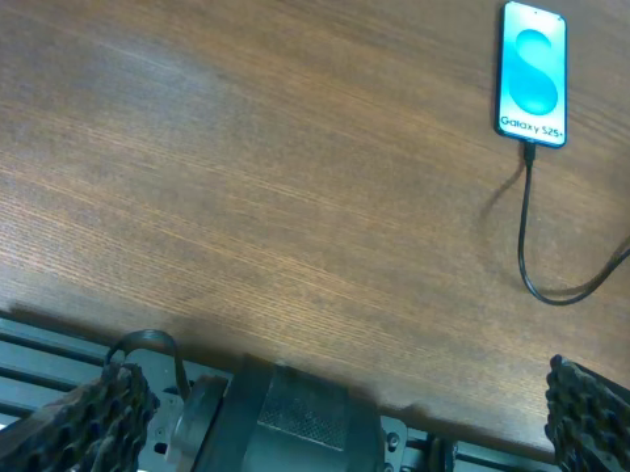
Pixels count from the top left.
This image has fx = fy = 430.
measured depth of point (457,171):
15.2 in
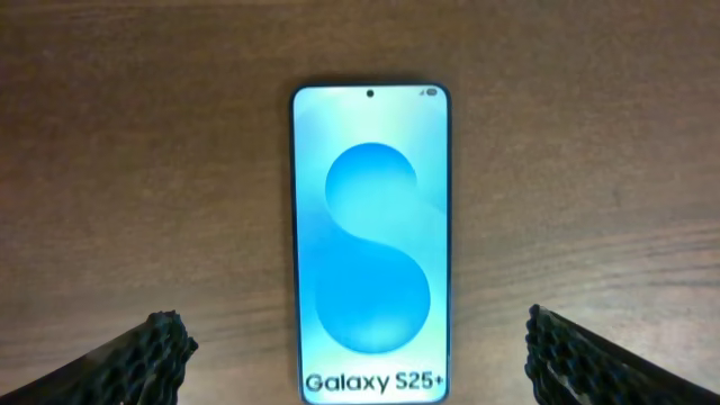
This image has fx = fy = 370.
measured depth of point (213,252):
7.2 in
